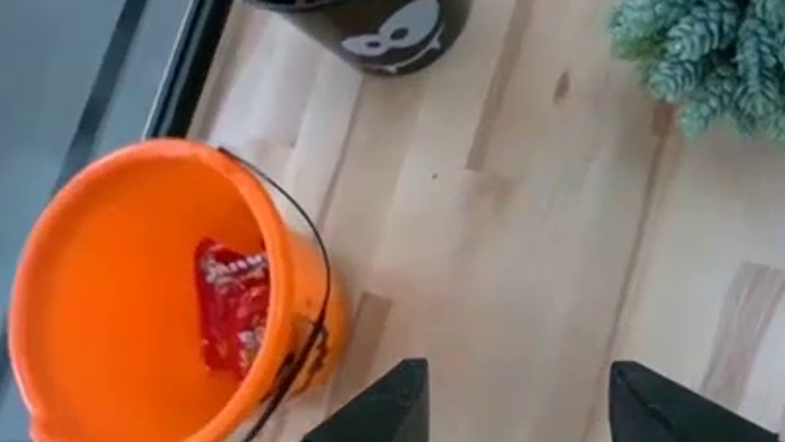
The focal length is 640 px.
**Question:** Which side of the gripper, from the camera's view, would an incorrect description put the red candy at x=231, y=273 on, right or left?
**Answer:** right

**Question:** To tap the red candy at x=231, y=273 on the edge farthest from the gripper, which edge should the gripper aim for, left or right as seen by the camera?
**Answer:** left

